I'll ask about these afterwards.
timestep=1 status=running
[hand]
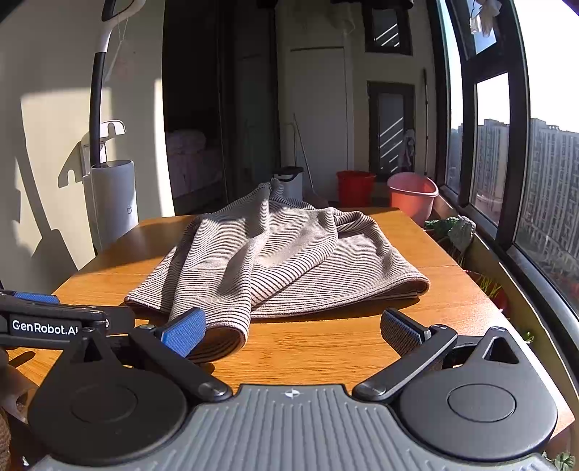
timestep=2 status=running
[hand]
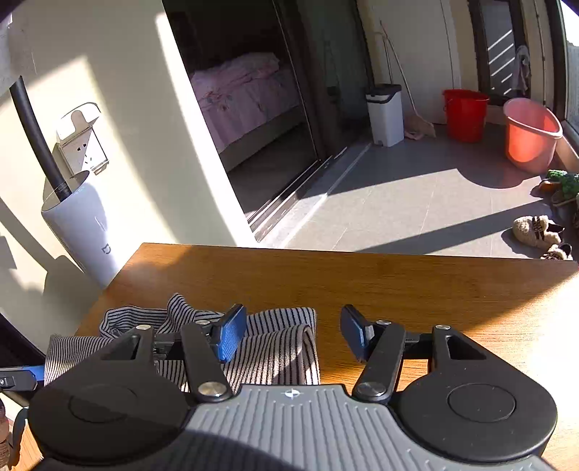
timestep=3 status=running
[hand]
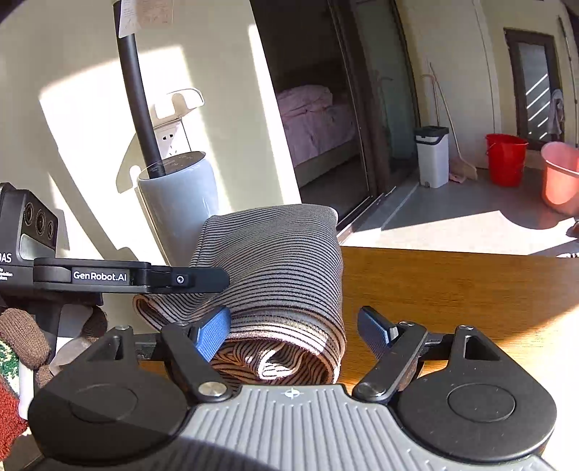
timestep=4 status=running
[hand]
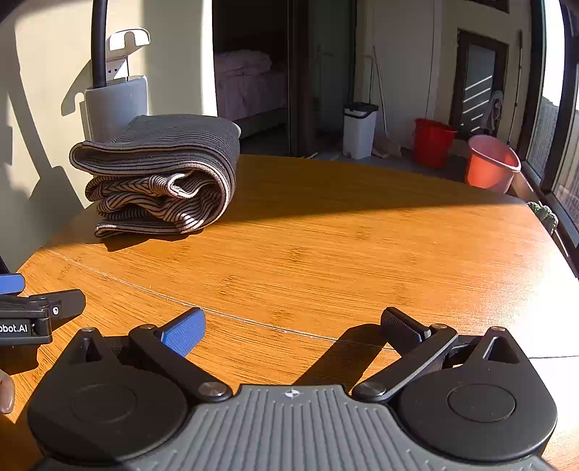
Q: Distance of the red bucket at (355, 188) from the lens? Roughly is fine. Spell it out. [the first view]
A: Two hundred twenty-two centimetres
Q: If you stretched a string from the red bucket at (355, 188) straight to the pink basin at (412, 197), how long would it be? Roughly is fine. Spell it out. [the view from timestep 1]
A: Fifty-five centimetres
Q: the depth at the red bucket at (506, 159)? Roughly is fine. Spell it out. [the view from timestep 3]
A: One hundred thirty-five centimetres
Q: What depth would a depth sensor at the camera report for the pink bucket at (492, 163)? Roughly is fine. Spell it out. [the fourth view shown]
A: One hundred twenty-nine centimetres
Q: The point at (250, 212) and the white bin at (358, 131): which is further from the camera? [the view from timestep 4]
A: The white bin at (358, 131)
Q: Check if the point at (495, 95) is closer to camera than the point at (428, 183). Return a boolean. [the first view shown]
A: True
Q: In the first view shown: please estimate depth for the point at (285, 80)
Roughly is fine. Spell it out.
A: Two hundred twenty-four centimetres
